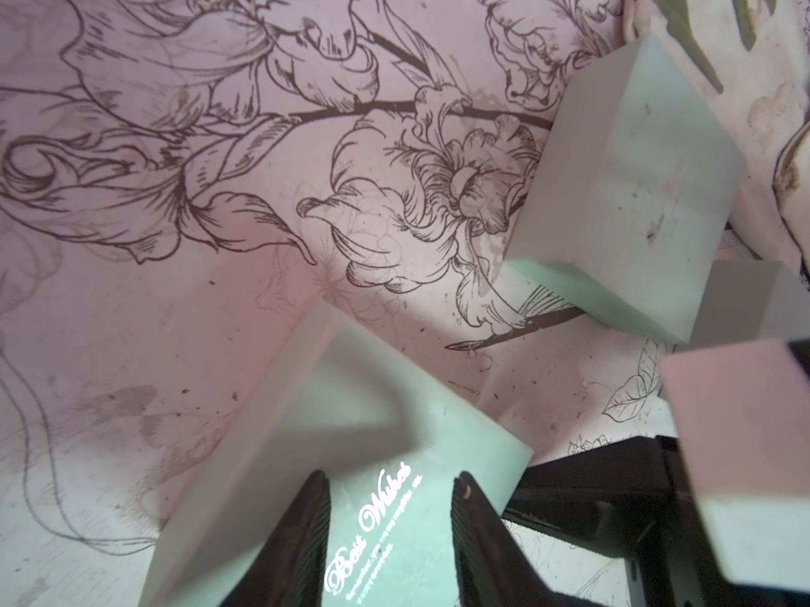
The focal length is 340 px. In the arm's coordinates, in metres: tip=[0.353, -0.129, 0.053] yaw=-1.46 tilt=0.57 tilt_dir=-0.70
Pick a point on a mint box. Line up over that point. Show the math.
Mint box: pixel (347, 412)
Going straight down, the gripper lands at: (381, 474)
Error right in the image ≈ -0.010 m
Error up in the image ≈ 0.020 m
Image right, in the arm's axes = (cos(yaw), sin(yaw)) = (cos(-1.46), sin(-1.46)) = (0.111, -0.994)
Image up, in the arm's axes = (-sin(yaw), cos(yaw)) = (0.994, 0.111)
Move = error right × image right + error up × image up = -0.010 × (0.111, -0.994) + 0.020 × (0.994, 0.111) = (0.019, 0.012) m
Target = tip + move = (0.353, -0.129) + (0.019, 0.012) = (0.372, -0.117) m
Distance to move = √(0.019² + 0.012²) = 0.022 m
Lined up already (within 0.02 m)? 0.022 ≥ 0.02, so no
